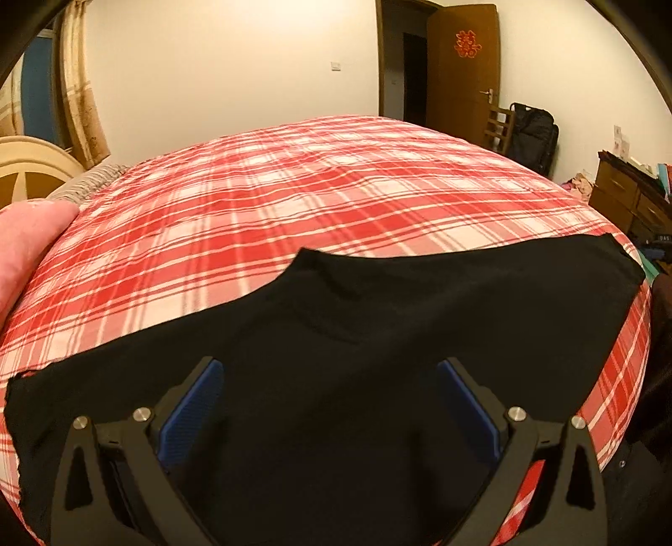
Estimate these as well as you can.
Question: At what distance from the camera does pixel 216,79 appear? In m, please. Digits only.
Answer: 1.359

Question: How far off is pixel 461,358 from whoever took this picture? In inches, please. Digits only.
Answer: 6.0

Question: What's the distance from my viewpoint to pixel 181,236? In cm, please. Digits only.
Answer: 30.4

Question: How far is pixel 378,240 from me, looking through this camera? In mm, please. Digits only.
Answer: 275

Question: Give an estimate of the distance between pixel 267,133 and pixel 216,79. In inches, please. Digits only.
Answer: 46.3

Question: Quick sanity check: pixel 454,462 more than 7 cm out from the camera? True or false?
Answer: true

